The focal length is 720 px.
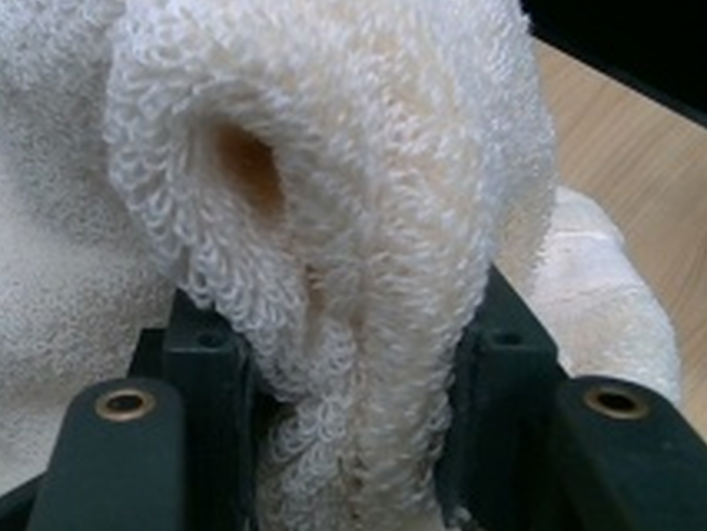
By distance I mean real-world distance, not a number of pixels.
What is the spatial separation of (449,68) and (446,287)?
0.023 metres

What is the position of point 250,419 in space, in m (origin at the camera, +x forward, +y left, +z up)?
(0.083, 0.012, -0.018)

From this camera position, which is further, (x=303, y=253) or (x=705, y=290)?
(x=705, y=290)

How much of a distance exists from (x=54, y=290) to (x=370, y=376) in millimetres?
49

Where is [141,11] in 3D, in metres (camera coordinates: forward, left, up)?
(0.068, 0.021, 0.025)

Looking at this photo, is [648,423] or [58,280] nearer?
[648,423]

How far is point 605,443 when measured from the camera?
6.9 cm

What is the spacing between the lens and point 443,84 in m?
0.075

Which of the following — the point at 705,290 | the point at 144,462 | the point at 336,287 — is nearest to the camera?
the point at 144,462

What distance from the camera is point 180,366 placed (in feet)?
0.249

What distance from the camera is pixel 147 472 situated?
6.1 cm

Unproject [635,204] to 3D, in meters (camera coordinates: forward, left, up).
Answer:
(0.448, -0.164, 0.036)

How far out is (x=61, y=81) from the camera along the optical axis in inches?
3.08

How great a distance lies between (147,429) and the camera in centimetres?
6.6

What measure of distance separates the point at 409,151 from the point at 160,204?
1.05 inches

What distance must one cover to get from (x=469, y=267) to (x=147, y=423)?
0.038 metres

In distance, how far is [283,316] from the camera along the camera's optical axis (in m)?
0.082

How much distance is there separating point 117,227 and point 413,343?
4.2 cm

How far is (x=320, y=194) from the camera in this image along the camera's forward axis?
7.6 centimetres

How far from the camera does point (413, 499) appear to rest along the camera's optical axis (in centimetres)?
9.3

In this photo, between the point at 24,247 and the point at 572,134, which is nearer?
the point at 24,247

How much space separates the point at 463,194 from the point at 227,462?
3.9 cm

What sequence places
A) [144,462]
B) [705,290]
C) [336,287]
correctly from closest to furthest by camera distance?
[144,462], [336,287], [705,290]
